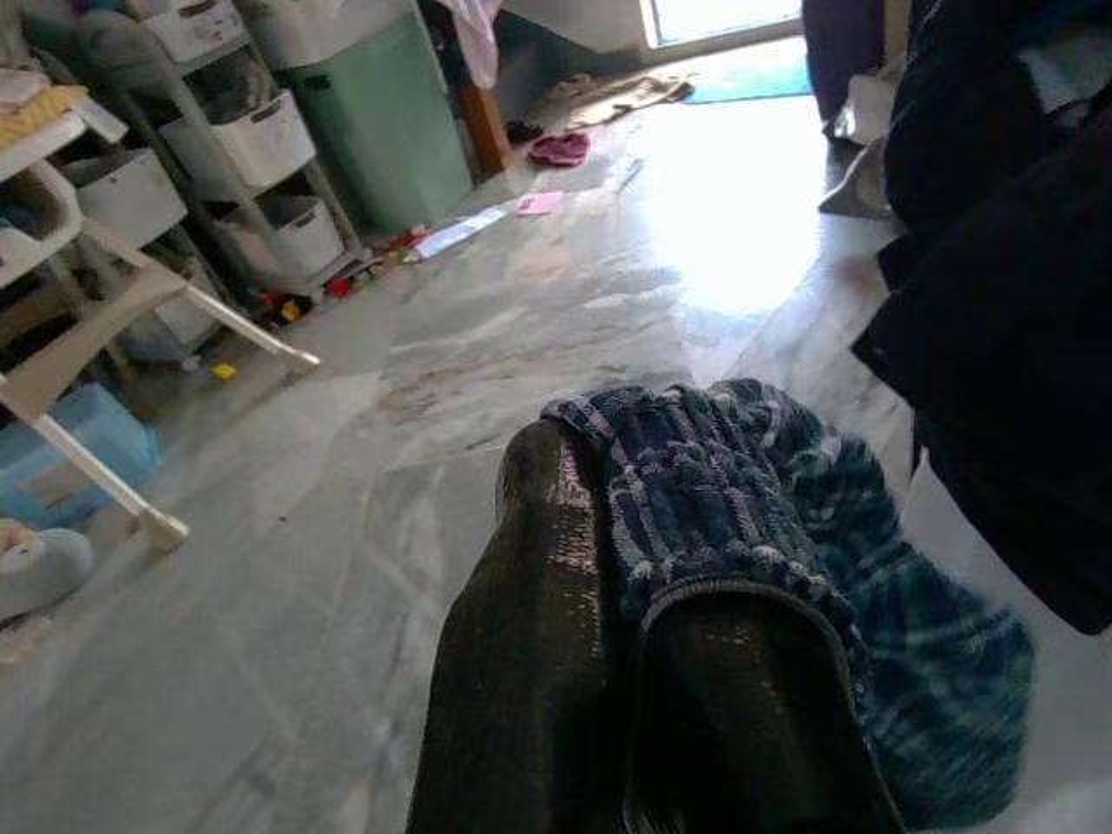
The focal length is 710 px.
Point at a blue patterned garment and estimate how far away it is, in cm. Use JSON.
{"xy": [732, 485], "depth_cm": 7.2}
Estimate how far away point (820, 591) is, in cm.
6.2
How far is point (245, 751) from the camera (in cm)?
96.2
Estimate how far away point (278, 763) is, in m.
0.938
